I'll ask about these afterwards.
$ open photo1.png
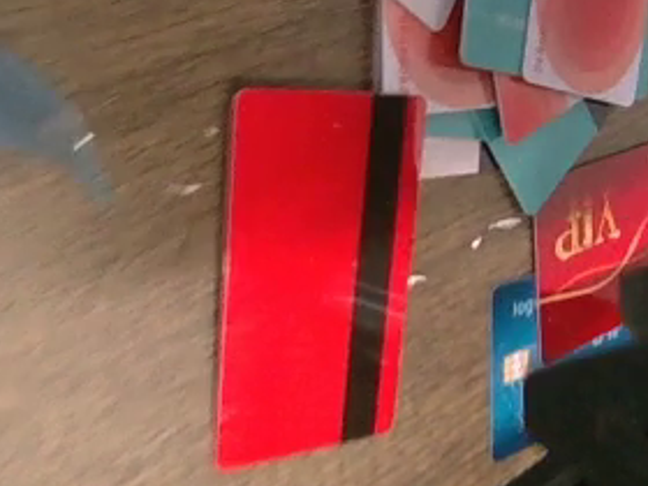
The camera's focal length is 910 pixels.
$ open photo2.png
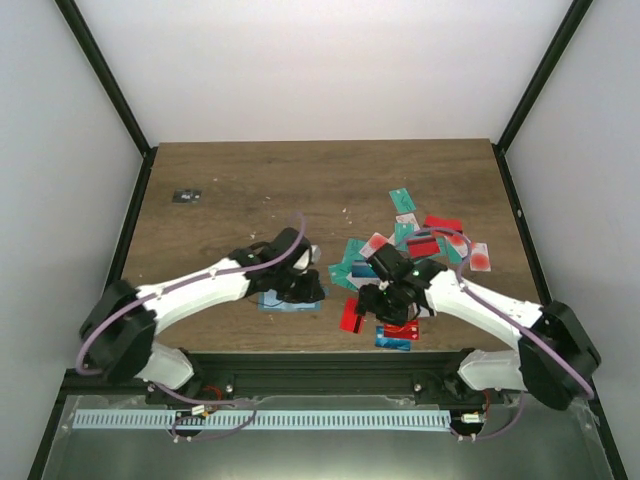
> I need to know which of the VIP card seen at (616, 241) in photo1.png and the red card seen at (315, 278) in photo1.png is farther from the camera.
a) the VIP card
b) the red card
a
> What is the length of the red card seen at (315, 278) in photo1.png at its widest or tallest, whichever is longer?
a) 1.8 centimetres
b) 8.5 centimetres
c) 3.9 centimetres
b
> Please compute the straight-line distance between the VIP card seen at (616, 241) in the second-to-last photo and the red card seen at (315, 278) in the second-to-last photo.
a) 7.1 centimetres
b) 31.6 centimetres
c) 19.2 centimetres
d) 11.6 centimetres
d
